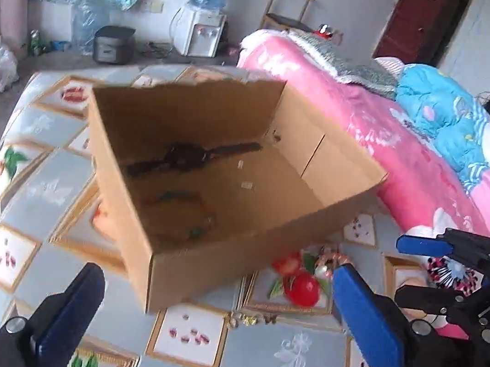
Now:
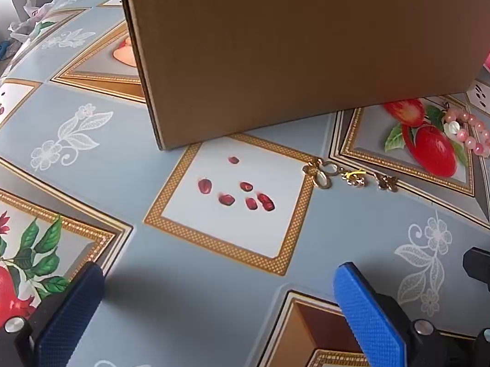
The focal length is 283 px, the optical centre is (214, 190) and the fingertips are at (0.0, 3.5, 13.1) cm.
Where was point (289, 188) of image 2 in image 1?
[216, 330]
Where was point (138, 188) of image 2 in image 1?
[138, 336]
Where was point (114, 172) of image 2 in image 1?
[120, 325]
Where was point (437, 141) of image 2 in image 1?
[307, 283]
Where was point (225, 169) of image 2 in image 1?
[182, 323]
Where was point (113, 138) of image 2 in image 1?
[113, 302]
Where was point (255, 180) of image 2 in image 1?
[198, 327]
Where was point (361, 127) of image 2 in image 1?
[256, 286]
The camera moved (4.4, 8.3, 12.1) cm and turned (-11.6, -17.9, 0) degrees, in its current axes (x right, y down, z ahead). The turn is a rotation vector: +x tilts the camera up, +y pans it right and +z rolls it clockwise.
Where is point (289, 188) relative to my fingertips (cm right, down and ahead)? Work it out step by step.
In image 1: (216, 330)
Lens distortion: too large to triangulate
Depth by eye ≈ 13.5 cm
Right of the camera = (x − centre x) × depth ÷ focal length = (289 − 214) × 13.5 ÷ 283 = 3.6 cm
Down from the camera = (y − centre y) × depth ÷ focal length = (188 − 190) × 13.5 ÷ 283 = -0.1 cm
Offset = (right, down, depth) − fingertips = (3.6, -0.1, 13.5) − (0.0, 3.5, 13.1) = (3.6, -3.6, 0.4) cm
Would closing now pinch that exact spot? no
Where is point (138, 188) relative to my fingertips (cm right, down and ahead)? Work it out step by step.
In image 1: (138, 336)
Lens distortion: too large to triangulate
Depth by eye ≈ 13.6 cm
Right of the camera = (x − centre x) × depth ÷ focal length = (138 − 214) × 13.6 ÷ 283 = -3.7 cm
Down from the camera = (y − centre y) × depth ÷ focal length = (188 − 190) × 13.6 ÷ 283 = -0.1 cm
Offset = (right, down, depth) − fingertips = (-3.7, -0.1, 13.6) − (0.0, 3.5, 13.1) = (-3.7, -3.6, 0.5) cm
Would closing now pinch that exact spot? no
